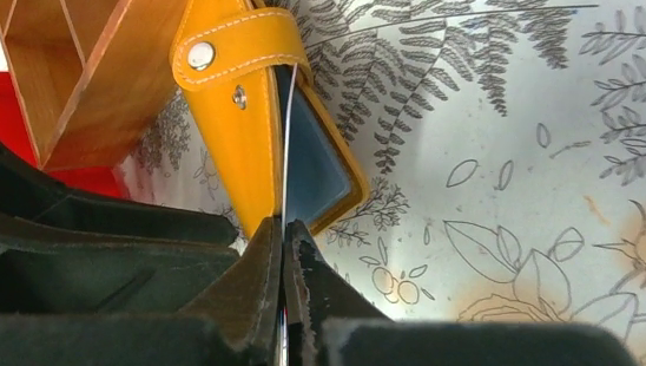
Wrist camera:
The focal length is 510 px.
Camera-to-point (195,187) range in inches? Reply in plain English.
The image puts point (195,187) at a depth of 10.0 inches.
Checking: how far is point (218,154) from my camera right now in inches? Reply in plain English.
Measured from the camera, point (218,154) is 6.9 inches away.
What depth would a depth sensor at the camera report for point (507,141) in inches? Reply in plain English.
Looking through the camera, point (507,141) is about 5.8 inches away.
